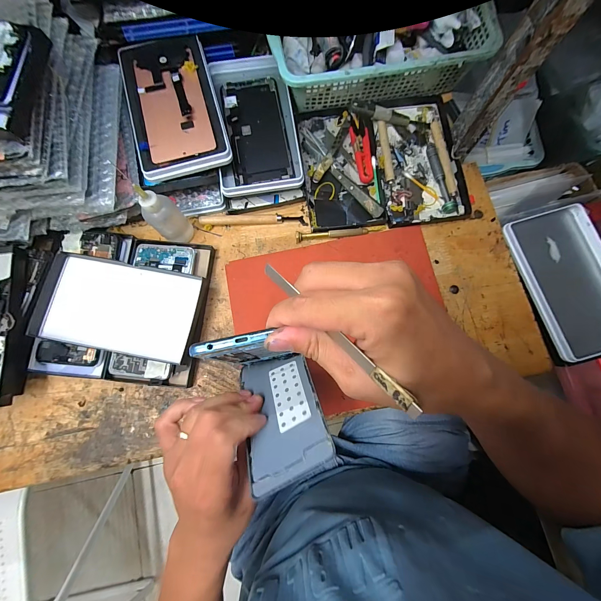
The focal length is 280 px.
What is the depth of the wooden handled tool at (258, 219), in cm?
36.7
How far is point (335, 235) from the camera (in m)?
0.358
